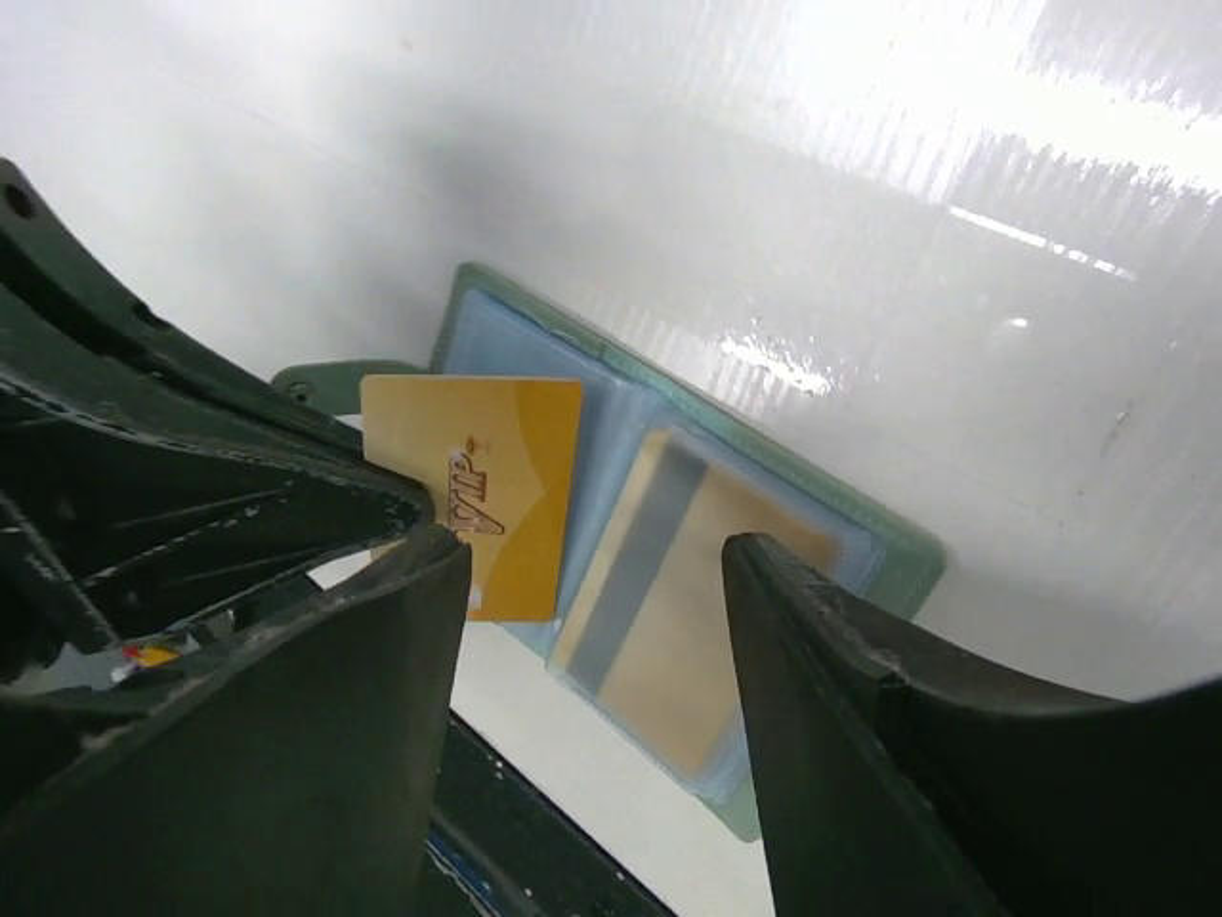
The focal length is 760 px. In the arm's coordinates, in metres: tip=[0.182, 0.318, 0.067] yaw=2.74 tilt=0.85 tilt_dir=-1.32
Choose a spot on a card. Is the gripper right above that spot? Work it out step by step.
Card: at (489, 444)
Spot straight below the gripper: (716, 489)
Offset right in the image ≈ -0.048 m
Offset up in the image ≈ 0.011 m
Image right, in the arm's axes = (cos(yaw), sin(yaw)) = (cos(2.74), sin(2.74)) = (-0.920, 0.391)
Image up, in the arm's axes = (-sin(yaw), cos(yaw)) = (-0.391, -0.920)
Move = offset right × image right + offset up × image up = -0.048 × (-0.920, 0.391) + 0.011 × (-0.391, -0.920) = (0.040, -0.029) m
New position = tip + move = (0.182, 0.318) + (0.040, -0.029) = (0.222, 0.289) m
Length of the move = √(0.040² + (-0.029)²) = 0.049 m
Lined up (within 0.02 m)? 0.049 ≥ 0.02, so no
